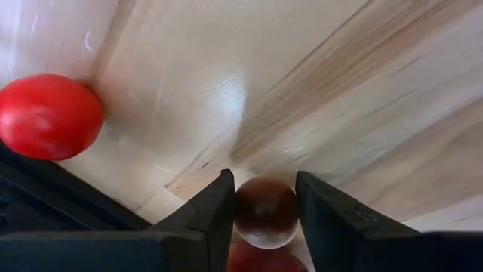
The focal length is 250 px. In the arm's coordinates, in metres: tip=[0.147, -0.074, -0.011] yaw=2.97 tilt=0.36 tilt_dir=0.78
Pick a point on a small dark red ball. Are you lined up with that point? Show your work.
Small dark red ball: at (265, 212)
Where the gripper would land: (266, 180)
Gap right in the image ≈ 0.002 m
Gap up in the image ≈ 0.000 m
Image right, in the arm's axes = (cos(yaw), sin(yaw)) = (cos(2.97), sin(2.97)) = (-0.985, 0.171)
Image up, in the arm's axes = (-sin(yaw), cos(yaw)) = (-0.171, -0.985)
Move = gap right · image right + gap up · image up = 0.002 · (-0.985, 0.171) + 0.000 · (-0.171, -0.985) = (-0.002, 0.000) m
Goal = tip + move = (0.147, -0.074) + (-0.002, 0.000) = (0.145, -0.074) m
Length of the move = √((-0.002)² + 0.000²) = 0.002 m
Lined up (within 0.02 m)? 0.002 < 0.02, so yes
